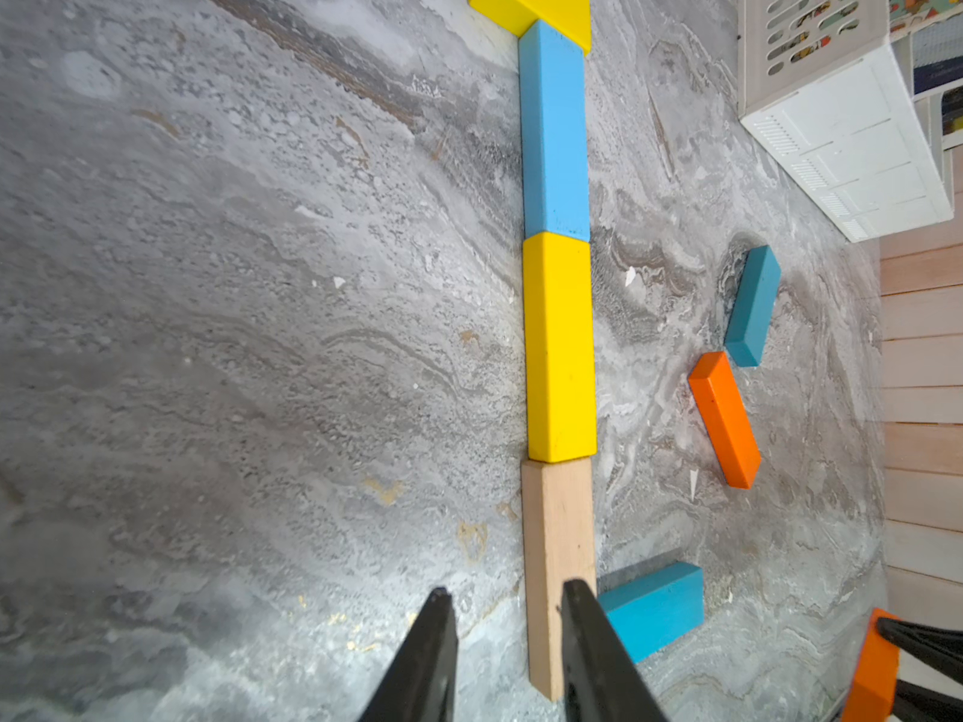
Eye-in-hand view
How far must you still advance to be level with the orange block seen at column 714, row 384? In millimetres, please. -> about 157 millimetres
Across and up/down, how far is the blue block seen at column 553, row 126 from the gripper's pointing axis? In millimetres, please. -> 19 millimetres to the right and 97 millimetres up
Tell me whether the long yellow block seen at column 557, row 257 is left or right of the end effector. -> right
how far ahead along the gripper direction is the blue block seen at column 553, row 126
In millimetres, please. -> about 136 millimetres
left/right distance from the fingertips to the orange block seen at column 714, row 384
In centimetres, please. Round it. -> 13 centimetres to the right
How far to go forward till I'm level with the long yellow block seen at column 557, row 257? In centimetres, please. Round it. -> about 11 centimetres
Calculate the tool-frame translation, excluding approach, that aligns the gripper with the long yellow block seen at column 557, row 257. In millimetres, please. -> 20 millimetres to the right and 50 millimetres up
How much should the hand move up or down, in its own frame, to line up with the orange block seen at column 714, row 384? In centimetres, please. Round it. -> 3 centimetres down
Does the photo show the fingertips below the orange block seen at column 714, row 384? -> yes
